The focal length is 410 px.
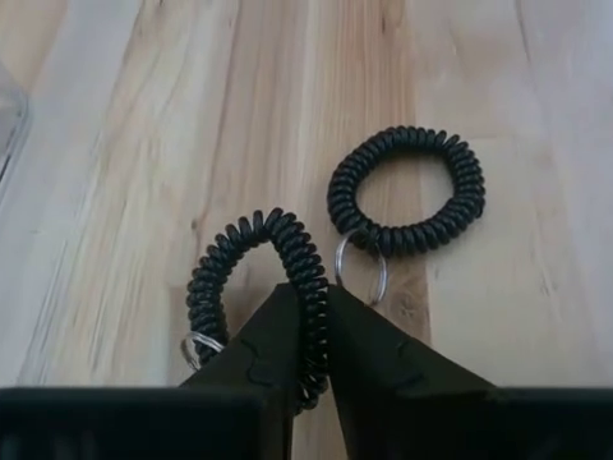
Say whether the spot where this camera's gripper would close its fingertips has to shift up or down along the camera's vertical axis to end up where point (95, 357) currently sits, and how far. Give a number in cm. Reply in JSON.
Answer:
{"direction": "down", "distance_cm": 2.1}

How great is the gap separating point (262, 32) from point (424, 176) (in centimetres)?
10.3

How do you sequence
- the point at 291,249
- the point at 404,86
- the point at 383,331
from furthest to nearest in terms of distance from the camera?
the point at 404,86 → the point at 291,249 → the point at 383,331

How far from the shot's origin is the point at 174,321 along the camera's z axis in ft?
0.434

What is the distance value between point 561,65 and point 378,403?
15.7 cm

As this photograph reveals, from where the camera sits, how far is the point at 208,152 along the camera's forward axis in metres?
0.161

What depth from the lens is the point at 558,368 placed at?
4.62 inches

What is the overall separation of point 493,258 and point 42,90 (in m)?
0.205

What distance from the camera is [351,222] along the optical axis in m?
0.134

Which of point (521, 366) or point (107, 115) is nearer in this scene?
point (521, 366)

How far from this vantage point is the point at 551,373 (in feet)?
0.384

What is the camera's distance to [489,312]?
12.5 centimetres

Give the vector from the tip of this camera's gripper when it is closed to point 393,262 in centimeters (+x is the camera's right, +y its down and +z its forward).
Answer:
(2.6, -1.0, 2.5)

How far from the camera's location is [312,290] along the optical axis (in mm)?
105

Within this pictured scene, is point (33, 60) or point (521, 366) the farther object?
point (33, 60)

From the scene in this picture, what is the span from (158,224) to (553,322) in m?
0.131

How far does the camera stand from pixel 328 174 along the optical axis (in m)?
0.152

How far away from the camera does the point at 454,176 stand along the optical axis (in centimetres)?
14.1

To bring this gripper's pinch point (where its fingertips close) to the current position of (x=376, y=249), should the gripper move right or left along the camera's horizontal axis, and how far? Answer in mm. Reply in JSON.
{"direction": "right", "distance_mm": 20}

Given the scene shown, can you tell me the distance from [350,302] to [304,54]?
0.126 metres

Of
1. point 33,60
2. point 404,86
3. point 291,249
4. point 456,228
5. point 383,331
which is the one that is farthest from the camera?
point 33,60

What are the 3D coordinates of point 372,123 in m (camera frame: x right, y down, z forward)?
(0.025, -0.041, 0.160)

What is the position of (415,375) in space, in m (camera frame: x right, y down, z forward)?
(0.016, 0.022, 0.063)

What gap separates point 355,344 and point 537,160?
10.8 centimetres

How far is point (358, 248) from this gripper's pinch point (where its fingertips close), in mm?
33

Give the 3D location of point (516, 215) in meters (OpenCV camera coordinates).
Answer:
(0.067, -0.005, 0.138)
